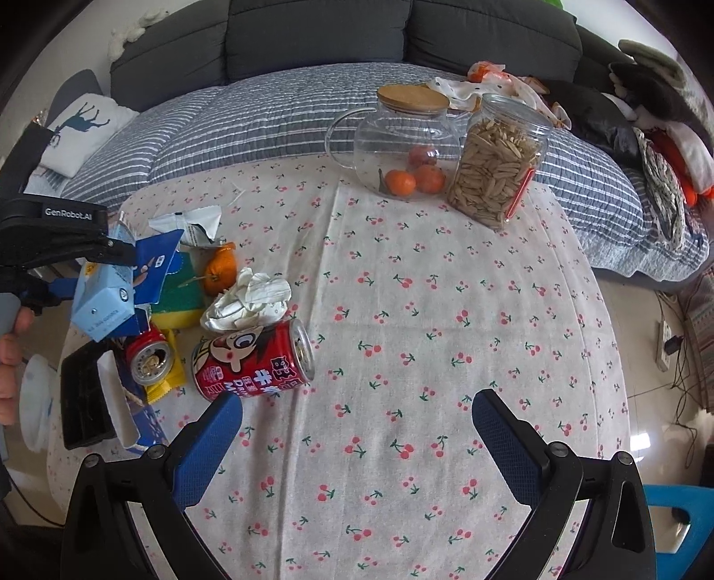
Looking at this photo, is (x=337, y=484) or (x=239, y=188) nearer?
(x=337, y=484)

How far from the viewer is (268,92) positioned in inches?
17.59

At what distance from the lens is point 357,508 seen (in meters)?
0.167

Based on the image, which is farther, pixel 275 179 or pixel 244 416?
pixel 275 179

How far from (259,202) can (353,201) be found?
0.125 metres

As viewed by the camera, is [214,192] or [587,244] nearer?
[214,192]

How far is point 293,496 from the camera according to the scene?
0.170 m

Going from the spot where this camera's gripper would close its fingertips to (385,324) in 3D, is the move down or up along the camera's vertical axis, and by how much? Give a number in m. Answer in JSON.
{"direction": "up", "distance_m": 0.028}

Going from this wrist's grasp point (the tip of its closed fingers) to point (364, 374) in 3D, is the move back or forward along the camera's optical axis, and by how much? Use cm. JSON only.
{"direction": "forward", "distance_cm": 8.9}

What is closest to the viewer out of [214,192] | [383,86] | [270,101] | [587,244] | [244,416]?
[244,416]

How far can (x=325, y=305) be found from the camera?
9.73 inches

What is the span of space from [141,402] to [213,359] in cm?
10.6

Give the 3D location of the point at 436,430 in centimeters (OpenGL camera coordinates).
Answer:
(6.1, -9.1, -19.6)

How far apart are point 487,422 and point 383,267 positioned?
19.8 centimetres

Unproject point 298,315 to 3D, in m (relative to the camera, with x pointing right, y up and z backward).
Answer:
(-0.054, -0.002, -0.242)

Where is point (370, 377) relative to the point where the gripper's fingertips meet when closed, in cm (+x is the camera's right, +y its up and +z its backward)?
(0.8, -1.4, -8.8)

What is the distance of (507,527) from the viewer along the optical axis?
5.88 inches

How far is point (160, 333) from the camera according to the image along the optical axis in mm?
188

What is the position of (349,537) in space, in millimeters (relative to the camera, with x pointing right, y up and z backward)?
(-7, -166, -155)

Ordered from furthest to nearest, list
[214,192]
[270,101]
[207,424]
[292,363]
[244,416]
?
[270,101], [214,192], [244,416], [292,363], [207,424]

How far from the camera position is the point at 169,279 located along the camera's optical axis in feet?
0.722

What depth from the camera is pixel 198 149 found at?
0.372 meters

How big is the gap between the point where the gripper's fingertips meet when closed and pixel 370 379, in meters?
0.089

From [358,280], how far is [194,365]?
0.164 m

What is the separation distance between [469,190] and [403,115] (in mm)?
119

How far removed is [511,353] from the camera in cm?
22.4

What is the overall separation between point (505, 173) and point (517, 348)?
0.598ft
